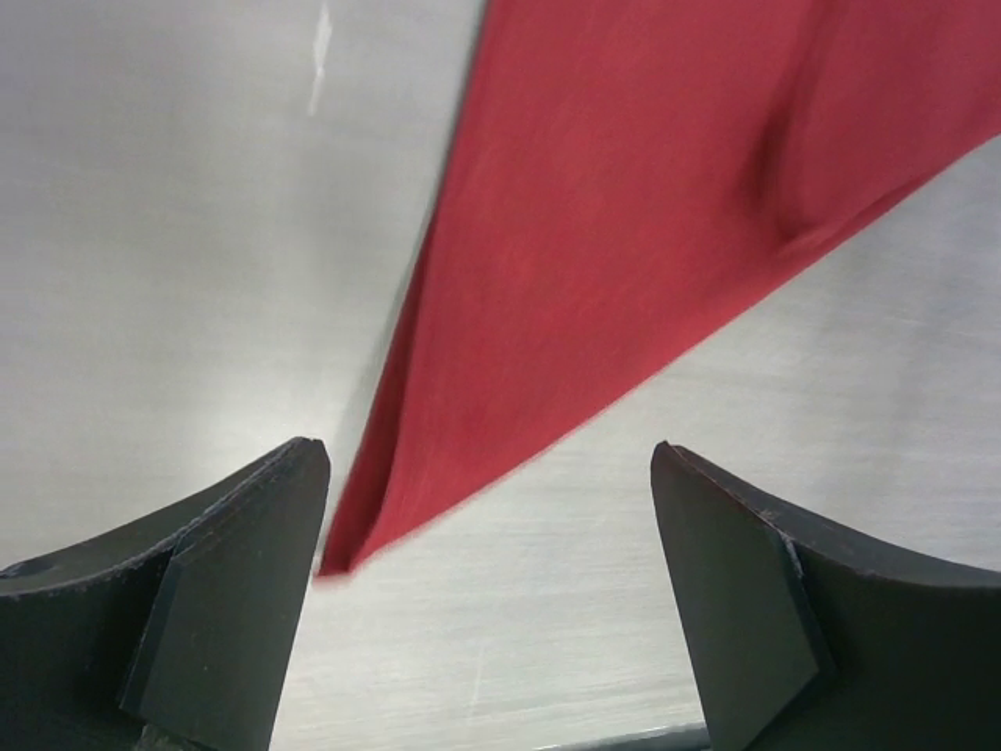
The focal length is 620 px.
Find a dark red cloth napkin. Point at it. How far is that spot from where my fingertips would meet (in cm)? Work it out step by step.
Where the fingertips would meet: pixel (488, 454), depth ≈ 14.9 cm
Dark red cloth napkin: pixel (659, 157), depth ≈ 27.4 cm
Forward = object depth − fingertip depth = 27.4 − 14.9 = 12.5 cm
Right of the fingertips ≈ 7.4 cm
Down from the fingertips ≈ -11.7 cm
Total distance = √(forward² + right² + down²) = √(12.5² + 7.4² + (-11.7)²) = 18.7 cm
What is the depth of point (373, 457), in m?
0.258
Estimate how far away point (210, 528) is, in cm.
9.0
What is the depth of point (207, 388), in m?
0.229
